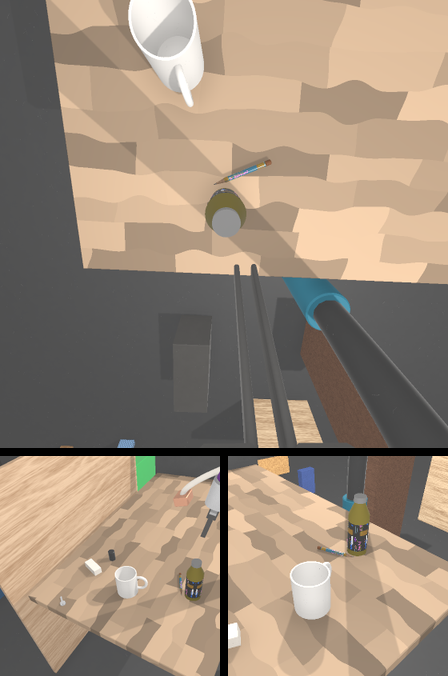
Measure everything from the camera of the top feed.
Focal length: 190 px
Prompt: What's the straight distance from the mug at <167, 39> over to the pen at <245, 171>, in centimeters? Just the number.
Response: 22.4

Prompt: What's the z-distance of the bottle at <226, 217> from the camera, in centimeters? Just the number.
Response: 19.7

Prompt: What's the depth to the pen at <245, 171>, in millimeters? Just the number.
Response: 327

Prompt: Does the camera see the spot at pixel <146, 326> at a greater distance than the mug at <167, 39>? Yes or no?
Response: Yes.

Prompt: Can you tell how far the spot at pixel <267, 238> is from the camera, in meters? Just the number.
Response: 0.366

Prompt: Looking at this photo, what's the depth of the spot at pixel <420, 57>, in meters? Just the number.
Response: 0.295

